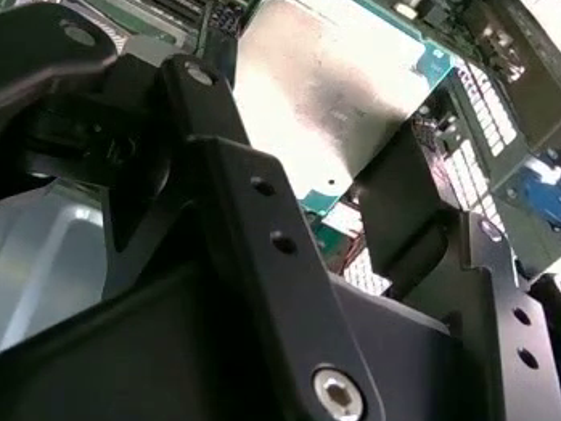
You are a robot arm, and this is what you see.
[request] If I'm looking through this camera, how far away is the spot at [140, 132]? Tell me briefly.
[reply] Close to 109 mm.
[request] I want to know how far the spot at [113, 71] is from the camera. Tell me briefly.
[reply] Depth: 112 mm.
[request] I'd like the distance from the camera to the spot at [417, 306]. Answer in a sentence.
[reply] Its depth is about 120 mm.
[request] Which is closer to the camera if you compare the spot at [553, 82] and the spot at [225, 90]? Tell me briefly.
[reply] Going with the spot at [225, 90].
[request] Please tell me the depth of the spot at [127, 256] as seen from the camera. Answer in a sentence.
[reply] It's roughly 105 mm from the lens.
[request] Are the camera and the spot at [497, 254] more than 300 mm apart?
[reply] no
